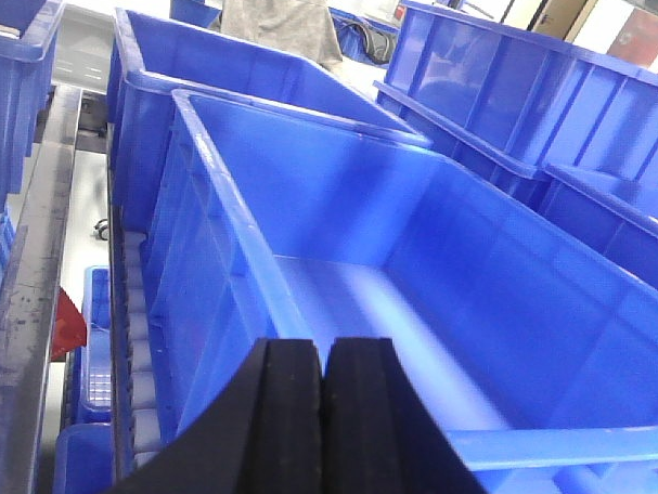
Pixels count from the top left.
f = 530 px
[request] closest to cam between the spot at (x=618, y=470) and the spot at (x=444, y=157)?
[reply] spot at (x=618, y=470)
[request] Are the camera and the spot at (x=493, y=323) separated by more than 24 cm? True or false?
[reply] True.
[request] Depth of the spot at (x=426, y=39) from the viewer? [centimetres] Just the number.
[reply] 98.1
